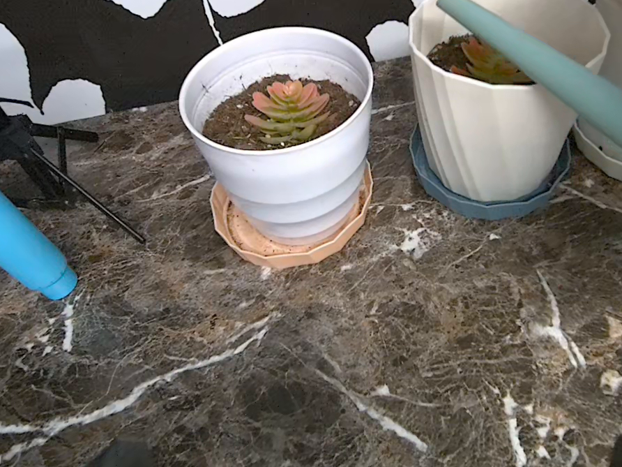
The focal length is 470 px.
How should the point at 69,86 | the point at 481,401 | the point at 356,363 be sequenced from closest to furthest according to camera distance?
the point at 481,401 < the point at 356,363 < the point at 69,86

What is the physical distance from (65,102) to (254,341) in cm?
37.2

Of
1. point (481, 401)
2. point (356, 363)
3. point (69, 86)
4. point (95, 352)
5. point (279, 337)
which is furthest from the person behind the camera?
point (69, 86)

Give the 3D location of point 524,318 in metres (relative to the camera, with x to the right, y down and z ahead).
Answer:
(0.149, 0.055, 0.313)

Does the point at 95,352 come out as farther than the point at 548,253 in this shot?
Yes

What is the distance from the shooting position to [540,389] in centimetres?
28.4

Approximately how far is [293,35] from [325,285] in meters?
0.179

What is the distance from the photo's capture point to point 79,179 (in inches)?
19.06

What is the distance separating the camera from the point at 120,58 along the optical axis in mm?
524

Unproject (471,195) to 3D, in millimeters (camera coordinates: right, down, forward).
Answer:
(129, -29, 359)

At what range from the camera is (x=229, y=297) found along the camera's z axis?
37.2 cm

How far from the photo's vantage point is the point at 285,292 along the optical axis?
0.364 m

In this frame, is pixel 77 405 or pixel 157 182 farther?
pixel 157 182

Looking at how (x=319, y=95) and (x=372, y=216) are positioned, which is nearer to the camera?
(x=319, y=95)

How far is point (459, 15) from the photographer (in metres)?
0.264

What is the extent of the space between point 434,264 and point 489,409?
0.344 feet

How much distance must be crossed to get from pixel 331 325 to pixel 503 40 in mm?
209

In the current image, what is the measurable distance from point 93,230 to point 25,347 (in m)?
0.101

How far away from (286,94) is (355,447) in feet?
0.740

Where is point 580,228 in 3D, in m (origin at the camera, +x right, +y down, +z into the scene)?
(0.212, -0.003, 0.344)

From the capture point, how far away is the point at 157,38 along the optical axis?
1.673 feet

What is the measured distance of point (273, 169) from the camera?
11.49 inches

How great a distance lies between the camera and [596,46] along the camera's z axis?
28.7cm
